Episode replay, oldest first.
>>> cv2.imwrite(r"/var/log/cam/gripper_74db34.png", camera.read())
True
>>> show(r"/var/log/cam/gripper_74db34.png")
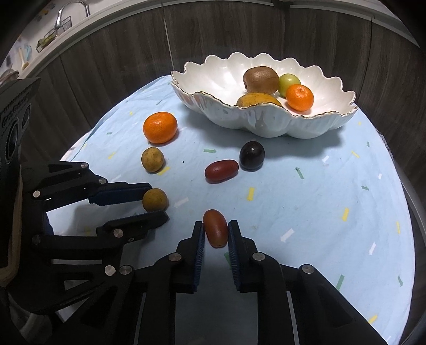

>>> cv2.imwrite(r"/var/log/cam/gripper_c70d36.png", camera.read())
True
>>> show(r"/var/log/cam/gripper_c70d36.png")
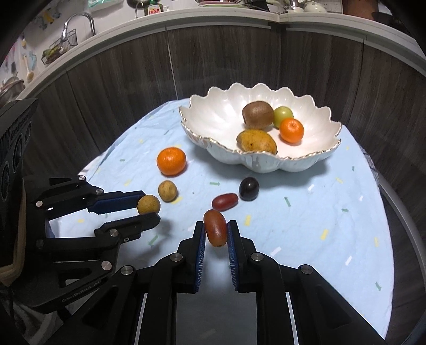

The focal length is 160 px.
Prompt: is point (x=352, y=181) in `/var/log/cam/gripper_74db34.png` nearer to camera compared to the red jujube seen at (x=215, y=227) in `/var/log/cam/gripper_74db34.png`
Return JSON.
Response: {"result": false}

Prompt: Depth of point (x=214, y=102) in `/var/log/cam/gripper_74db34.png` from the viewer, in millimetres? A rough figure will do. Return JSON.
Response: {"result_mm": 139}

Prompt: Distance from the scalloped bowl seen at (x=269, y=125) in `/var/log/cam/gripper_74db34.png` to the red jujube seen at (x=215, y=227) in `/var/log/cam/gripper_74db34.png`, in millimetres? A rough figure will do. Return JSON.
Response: {"result_mm": 102}

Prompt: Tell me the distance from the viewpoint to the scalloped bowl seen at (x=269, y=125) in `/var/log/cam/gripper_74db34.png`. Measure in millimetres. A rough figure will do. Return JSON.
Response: {"result_mm": 140}

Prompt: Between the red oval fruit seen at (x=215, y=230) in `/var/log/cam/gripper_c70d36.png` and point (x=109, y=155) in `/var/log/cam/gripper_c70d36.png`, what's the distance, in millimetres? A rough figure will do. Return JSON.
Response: {"result_mm": 312}

